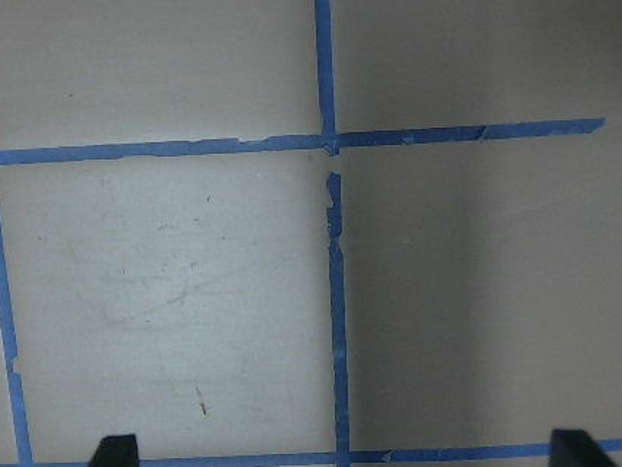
Could you work out the distance between the surface at <308, 73> and the surface at <193, 65>? (Unit: millimetres)
76 millimetres
what depth is the surface at <193, 65> at
(Unit: millimetres)
438 millimetres
Can you tell how far the surface at <73, 277> is from the camera? (Unit: millimetres)
471 millimetres
Give me the depth of the surface at <183, 213>. (Unit: millimetres)
462 millimetres
The surface at <405, 308> is how far from the camera? (Unit: millimetres)
482 millimetres
Let me know the depth of the surface at <326, 342>. (Unit: millimetres)
487 millimetres
Along the viewing direction, how far away is the surface at <31, 83>? (Unit: millimetres)
438 millimetres
